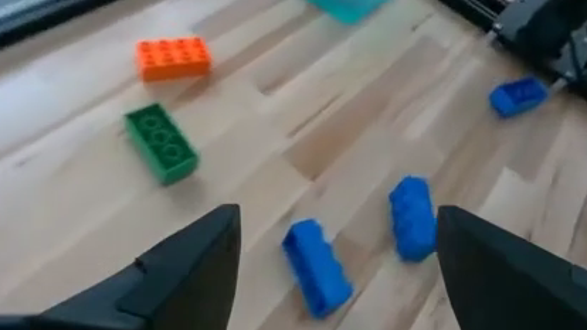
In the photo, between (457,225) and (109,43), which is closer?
(457,225)

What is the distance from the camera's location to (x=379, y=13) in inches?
22.69

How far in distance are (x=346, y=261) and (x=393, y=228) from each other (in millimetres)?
56

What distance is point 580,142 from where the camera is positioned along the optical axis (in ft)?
1.76

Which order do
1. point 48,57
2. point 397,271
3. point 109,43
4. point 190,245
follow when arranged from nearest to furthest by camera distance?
1. point 190,245
2. point 397,271
3. point 48,57
4. point 109,43

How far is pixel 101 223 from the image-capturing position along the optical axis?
0.34 meters

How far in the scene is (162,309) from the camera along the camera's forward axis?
6.1cm

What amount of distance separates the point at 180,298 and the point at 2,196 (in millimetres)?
325

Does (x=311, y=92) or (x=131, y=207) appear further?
(x=311, y=92)

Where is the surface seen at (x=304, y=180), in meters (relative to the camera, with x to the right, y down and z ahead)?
(0.010, 0.013, 0.404)

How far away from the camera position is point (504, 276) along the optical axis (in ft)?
0.26

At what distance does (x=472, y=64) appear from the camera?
56.8cm

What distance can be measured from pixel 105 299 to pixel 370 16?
55.8cm

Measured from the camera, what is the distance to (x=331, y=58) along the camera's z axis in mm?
503

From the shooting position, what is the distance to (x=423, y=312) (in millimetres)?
363

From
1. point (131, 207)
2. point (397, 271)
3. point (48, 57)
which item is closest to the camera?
point (131, 207)

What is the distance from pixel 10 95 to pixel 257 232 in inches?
9.06

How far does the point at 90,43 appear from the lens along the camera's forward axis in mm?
427

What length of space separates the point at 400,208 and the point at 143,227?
207 millimetres

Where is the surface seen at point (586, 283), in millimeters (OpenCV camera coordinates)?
(45, 18, 69)

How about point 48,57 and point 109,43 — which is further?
point 109,43

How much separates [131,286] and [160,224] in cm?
29.3

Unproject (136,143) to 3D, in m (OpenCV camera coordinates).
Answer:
(-0.126, -0.017, 0.374)
